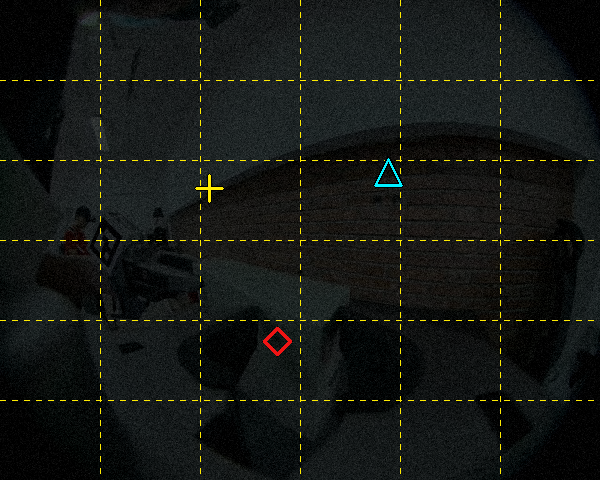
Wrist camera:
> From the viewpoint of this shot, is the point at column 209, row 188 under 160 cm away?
Yep
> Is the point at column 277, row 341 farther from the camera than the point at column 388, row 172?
Nope
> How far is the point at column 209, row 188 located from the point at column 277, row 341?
124.7 cm
